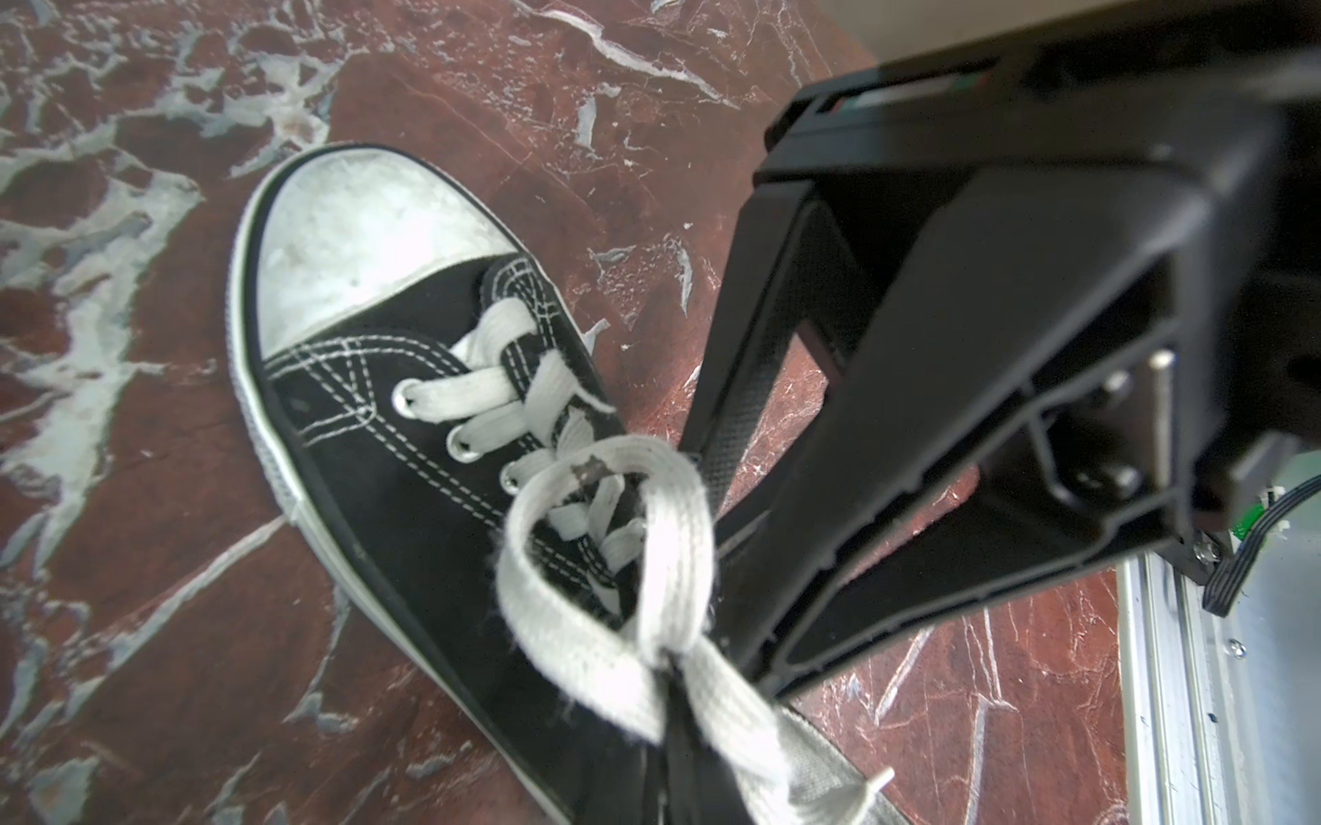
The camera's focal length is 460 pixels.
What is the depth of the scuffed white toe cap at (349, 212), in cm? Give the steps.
Physical size: about 4.4 cm
Endpoints: (324, 153), (386, 297)
Size in the image = sqrt((386 - 324)^2 + (297 - 153)^2) = 157 px
Distance = focal length * physical size / size in the image = 460 * 4.4 / 157 = 12.9 cm
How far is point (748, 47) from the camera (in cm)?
29.8
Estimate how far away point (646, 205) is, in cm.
22.0
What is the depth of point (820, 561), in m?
0.062
